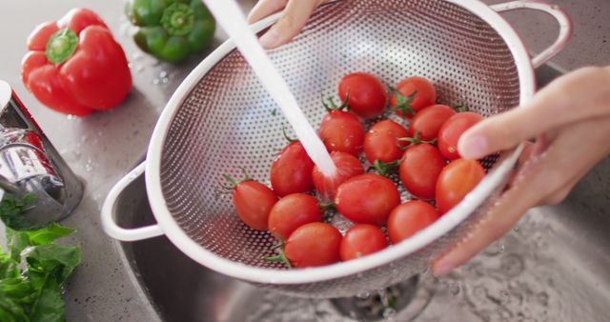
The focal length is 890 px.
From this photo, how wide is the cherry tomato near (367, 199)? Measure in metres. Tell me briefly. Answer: Measured across, the cherry tomato near (367, 199) comes to 0.032 m.
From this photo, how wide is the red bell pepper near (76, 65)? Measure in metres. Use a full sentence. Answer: Measured across, the red bell pepper near (76, 65) comes to 0.082 m.
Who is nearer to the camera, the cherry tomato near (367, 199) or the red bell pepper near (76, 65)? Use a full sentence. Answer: Of the cherry tomato near (367, 199) and the red bell pepper near (76, 65), the lower depth value goes to the cherry tomato.
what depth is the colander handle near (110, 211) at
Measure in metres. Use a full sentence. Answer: From the viewpoint of this photo, the colander handle near (110, 211) is 0.567 m away.
